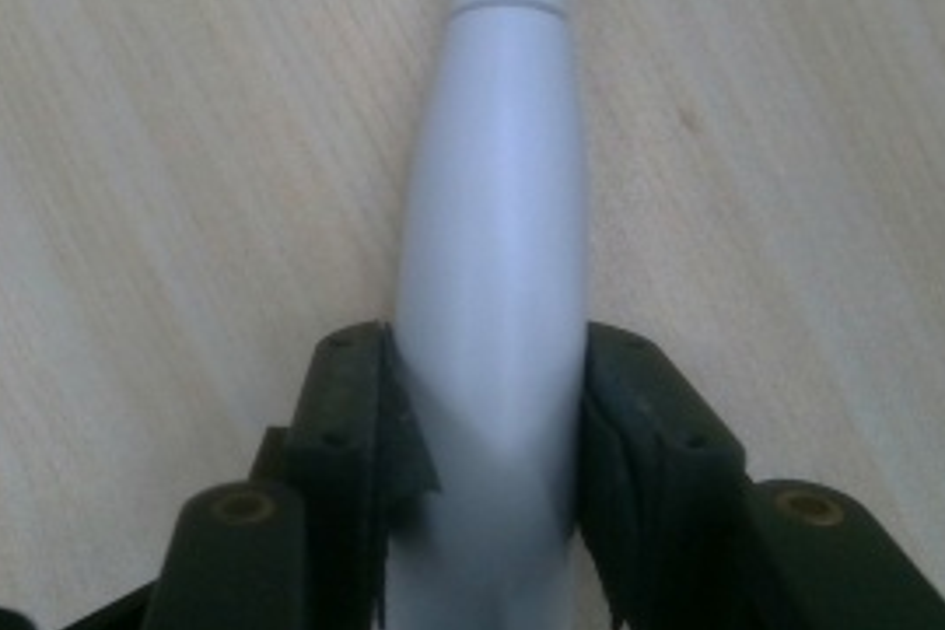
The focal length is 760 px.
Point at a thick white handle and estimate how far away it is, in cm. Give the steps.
Location: (491, 211)
Edge pixels: (395, 328), (583, 338)
Size in pixels = √((583 − 395)² + (338 − 328)²) = 188 px
Physical size ≈ 2.2 cm
Depth = focal length × physical size / size in pixels = 760 × 2.2 / 188 = 8.9 cm
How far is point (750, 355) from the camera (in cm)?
11.3
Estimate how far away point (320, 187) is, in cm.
11.4
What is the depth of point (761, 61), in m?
0.112
